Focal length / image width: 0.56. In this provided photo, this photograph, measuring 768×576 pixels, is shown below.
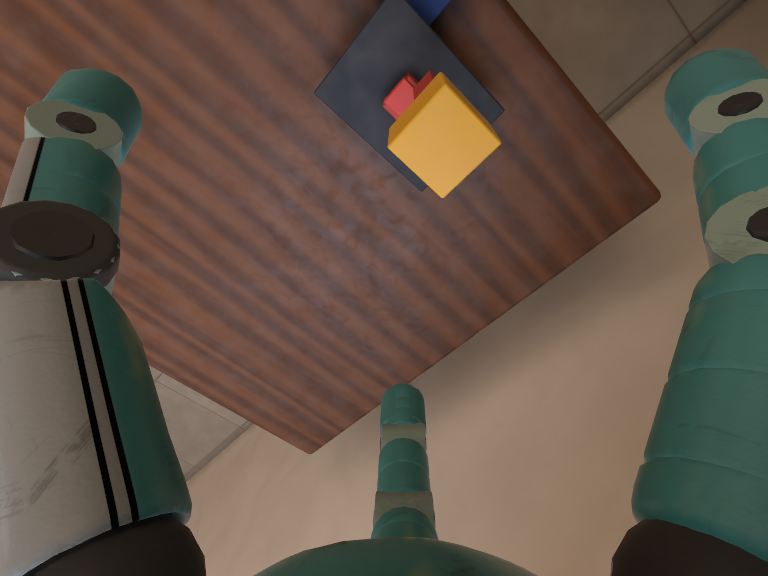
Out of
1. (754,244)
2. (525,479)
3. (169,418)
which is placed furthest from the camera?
(169,418)

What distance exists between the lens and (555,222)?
67.0 cm

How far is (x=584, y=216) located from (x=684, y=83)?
0.61 meters

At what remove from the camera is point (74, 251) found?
2.63 inches

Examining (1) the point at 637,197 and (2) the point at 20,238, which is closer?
(2) the point at 20,238

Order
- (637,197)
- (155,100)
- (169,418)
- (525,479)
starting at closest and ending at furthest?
(155,100) → (637,197) → (525,479) → (169,418)

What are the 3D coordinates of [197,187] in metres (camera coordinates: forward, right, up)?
(0.661, -0.278, 0.150)

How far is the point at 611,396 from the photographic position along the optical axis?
75.8cm

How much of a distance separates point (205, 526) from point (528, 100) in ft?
6.47

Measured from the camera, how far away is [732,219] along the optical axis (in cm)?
6.7

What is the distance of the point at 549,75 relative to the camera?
22.02 inches

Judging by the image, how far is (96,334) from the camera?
0.198 ft

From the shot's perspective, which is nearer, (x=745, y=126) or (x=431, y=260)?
(x=745, y=126)

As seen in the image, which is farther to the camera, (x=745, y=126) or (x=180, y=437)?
(x=180, y=437)

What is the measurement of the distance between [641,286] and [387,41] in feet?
2.18

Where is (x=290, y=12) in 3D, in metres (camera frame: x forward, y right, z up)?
(0.532, -0.112, 0.330)

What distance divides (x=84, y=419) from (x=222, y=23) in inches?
24.26

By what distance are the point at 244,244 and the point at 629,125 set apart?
108.2 cm

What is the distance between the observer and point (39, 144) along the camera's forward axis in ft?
0.26

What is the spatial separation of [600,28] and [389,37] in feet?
3.26

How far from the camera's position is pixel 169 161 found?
64.0 centimetres

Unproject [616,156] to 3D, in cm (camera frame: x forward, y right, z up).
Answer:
(61.2, 32.0, 18.1)

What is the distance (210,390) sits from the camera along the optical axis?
2.961 feet
